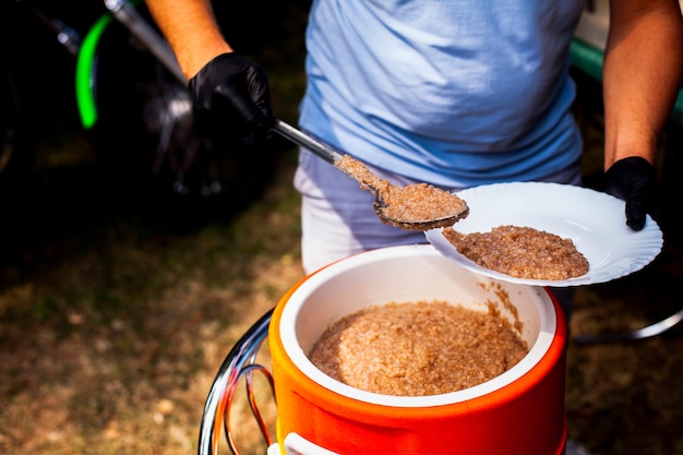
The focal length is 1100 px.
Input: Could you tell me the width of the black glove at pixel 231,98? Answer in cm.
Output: 9.5 cm
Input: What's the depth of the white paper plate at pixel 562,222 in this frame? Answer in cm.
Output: 115.7 cm
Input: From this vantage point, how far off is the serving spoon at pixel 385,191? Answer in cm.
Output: 118.2 cm
